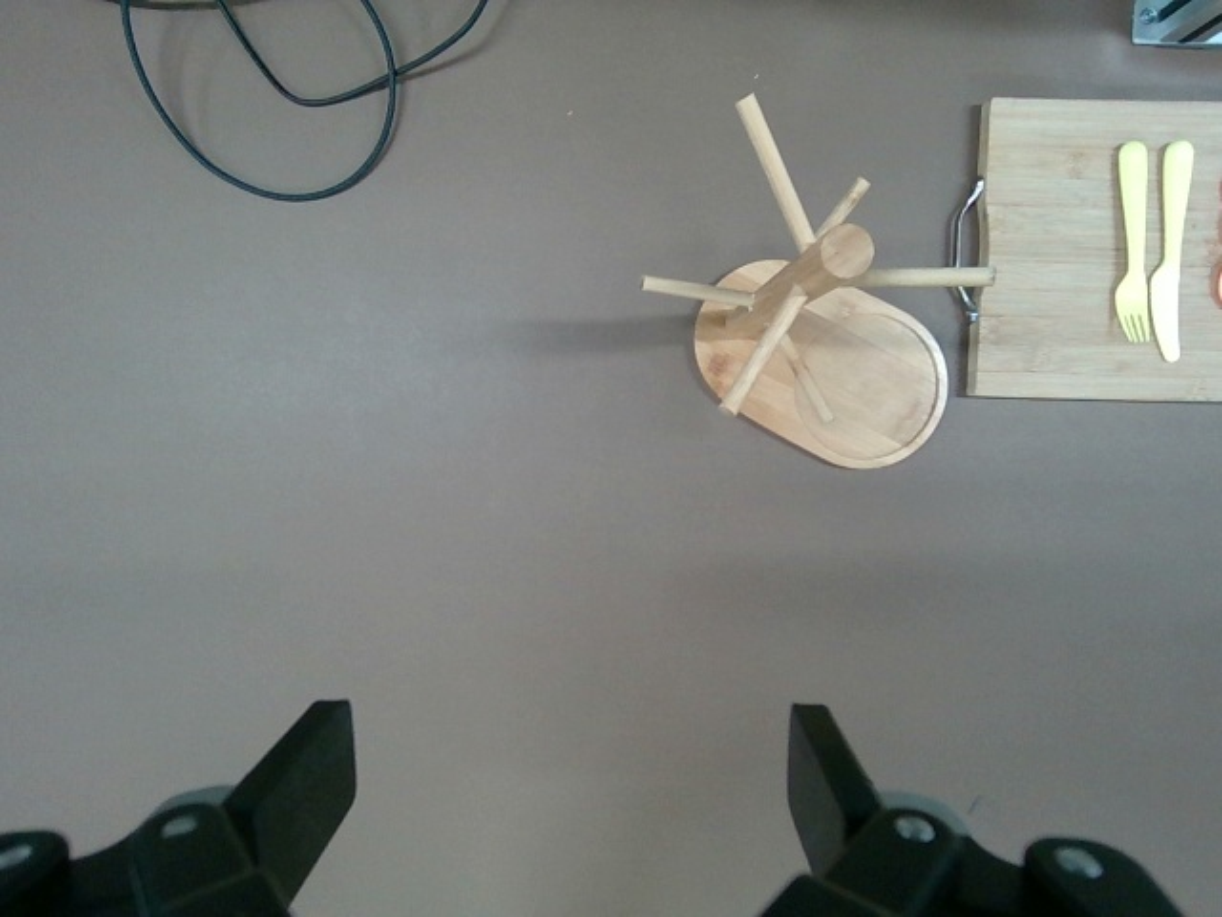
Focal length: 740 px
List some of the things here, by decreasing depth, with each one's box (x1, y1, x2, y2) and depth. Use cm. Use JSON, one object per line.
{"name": "wooden mug tree", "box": [642, 96, 993, 468], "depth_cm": 60.8}
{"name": "wooden cutting board", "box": [968, 99, 1222, 401], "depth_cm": 59.4}

